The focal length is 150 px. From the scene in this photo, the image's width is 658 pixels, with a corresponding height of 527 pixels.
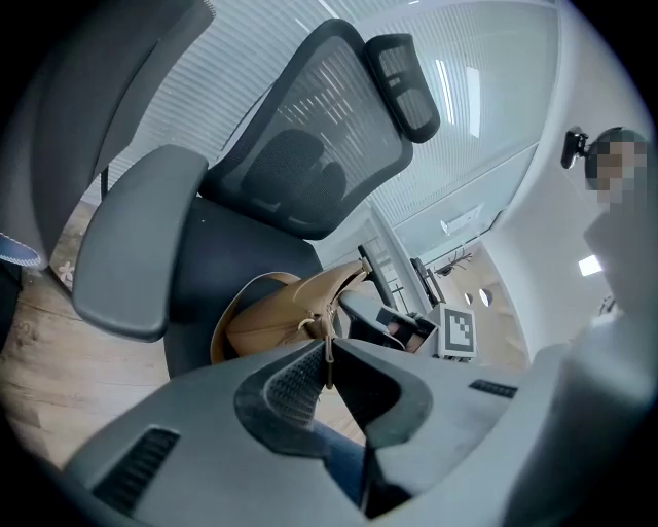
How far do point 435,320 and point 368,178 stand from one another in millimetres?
498

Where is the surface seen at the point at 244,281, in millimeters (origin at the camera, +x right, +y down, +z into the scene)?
(-191, 41, 332)

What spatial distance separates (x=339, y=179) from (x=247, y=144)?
28.5 cm

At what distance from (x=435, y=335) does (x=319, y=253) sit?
1056 mm

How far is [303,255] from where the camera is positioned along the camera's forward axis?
577 mm

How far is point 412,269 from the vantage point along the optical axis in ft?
2.005

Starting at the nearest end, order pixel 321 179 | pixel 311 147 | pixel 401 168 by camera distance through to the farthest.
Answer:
pixel 311 147 → pixel 321 179 → pixel 401 168

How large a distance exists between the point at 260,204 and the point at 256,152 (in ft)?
0.502

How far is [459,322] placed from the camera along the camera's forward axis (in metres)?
0.154

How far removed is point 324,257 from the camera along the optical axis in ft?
4.121

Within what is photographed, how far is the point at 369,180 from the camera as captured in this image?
19.92 inches

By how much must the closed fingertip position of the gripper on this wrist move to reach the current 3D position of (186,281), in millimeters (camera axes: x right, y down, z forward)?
(-264, -21, 116)

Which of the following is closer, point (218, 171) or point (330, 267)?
point (218, 171)

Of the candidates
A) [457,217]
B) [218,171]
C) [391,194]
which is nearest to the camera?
[218,171]

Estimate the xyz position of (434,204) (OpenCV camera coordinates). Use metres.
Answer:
(0.793, -0.439, 0.980)

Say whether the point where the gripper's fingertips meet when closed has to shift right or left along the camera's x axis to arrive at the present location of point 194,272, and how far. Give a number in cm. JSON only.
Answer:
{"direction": "left", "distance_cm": 26.2}

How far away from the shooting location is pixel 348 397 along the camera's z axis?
0.085m

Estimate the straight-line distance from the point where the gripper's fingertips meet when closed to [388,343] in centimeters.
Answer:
10.7

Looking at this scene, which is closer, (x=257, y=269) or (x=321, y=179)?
(x=257, y=269)

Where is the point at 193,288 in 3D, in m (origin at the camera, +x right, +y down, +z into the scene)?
(-0.245, 0.046, 0.232)

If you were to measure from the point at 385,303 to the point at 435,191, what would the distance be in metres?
0.905

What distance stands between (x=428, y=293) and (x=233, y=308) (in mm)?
867

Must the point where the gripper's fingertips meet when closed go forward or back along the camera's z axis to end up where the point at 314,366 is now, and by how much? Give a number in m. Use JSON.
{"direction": "back", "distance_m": 0.021}

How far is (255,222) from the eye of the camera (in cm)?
46.0

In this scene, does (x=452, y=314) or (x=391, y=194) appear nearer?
(x=452, y=314)

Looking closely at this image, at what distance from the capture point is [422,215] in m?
1.078

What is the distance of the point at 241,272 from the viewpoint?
0.336m
